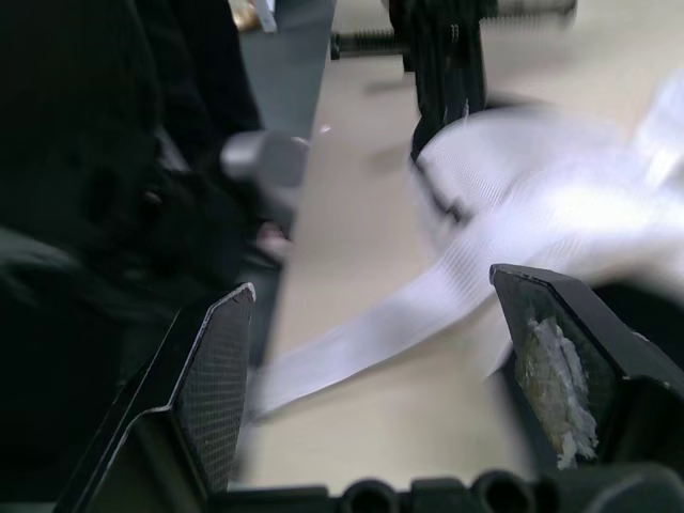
Verify: the surface at (600, 395) has smaller depth from the camera than the surface at (415, 26).
=> yes
Tell me the distance between the camera and the surface at (518, 338).
=> ~9.0 centimetres
How much further from the lens than the surface at (552, 335) is the surface at (341, 47)?
=> ~12.7 centimetres
how far away is the surface at (586, 381) from the camera in this shot
=> ~6.6 centimetres
How far does the camera sit from the surface at (647, 355)?
=> ~6.2 centimetres
